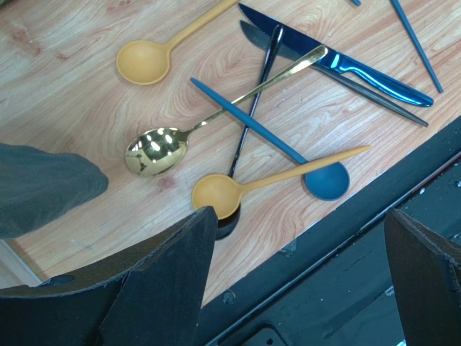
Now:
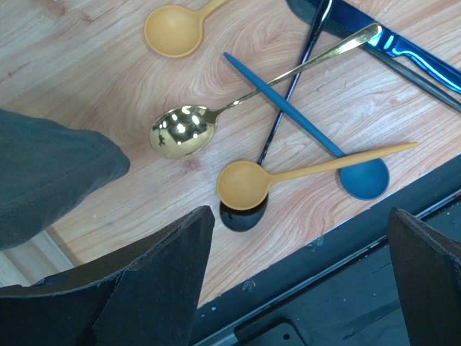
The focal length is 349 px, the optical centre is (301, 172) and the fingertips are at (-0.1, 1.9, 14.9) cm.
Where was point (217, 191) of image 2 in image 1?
[192, 205]
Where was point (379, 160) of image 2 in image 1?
[339, 164]
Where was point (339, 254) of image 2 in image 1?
[312, 256]
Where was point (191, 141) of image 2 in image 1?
[166, 158]
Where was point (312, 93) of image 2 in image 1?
[273, 109]
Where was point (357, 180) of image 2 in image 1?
[320, 183]
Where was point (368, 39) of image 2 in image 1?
[317, 60]
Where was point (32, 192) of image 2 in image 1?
[24, 195]
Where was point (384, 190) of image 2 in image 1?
[346, 191]
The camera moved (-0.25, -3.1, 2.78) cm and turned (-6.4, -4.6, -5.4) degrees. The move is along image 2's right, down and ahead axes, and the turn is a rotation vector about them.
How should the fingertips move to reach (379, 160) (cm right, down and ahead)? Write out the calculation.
Same point in image 1: (339, 164)
Lens distortion: small
With the camera's turn undone = (339, 164) rotated by (6.4, 4.6, 5.4) degrees = (371, 129)
Shift in y = 129 - 160 = -31 px
Pixels from centre = 129 - 172 = -43 px
Depth = (focal length × move down - pixels from centre × move ahead) / shift = (349 × (-3.1) - (-43) × 2.78) / (-31) = (-1081.9 - (-119.54)) / (-31) = -962.36 / (-31) = 31.0 cm
Right of the camera = (x - centre x) × depth / focal length = (379 - 301) × 31.0 / 349 = 6.9 cm
Down from the camera = (y - centre y) × depth / focal length = (160 - 172) × 31.0 / 349 = -1.1 cm
Offset = (right, down, depth) - fingertips = (6.9, -1.1, 31.0) - (-0.1, 1.9, 14.9) = (7.0, -3.0, 16.1) cm
Between the fingers? no
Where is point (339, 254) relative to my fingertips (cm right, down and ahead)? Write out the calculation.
Same point in image 1: (312, 256)
Lens distortion: small
With the camera's turn undone = (312, 256) rotated by (6.4, 4.6, 5.4) degrees = (334, 218)
Shift in y = 218 - 254 = -36 px
Pixels from centre = 218 - 172 = 46 px
Depth = (focal length × move down - pixels from centre × move ahead) / shift = (349 × (-3.1) - 46 × 2.78) / (-36) = (-1081.9 - 127.88) / (-36) = -1209.78 / (-36) = 33.6 cm
Right of the camera = (x - centre x) × depth / focal length = (339 - 301) × 33.6 / 349 = 3.7 cm
Down from the camera = (y - centre y) × depth / focal length = (254 - 172) × 33.6 / 349 = 7.9 cm
Offset = (right, down, depth) - fingertips = (3.7, 7.9, 33.6) - (-0.1, 1.9, 14.9) = (3.8, 6.0, 18.7) cm
Between the fingers? no
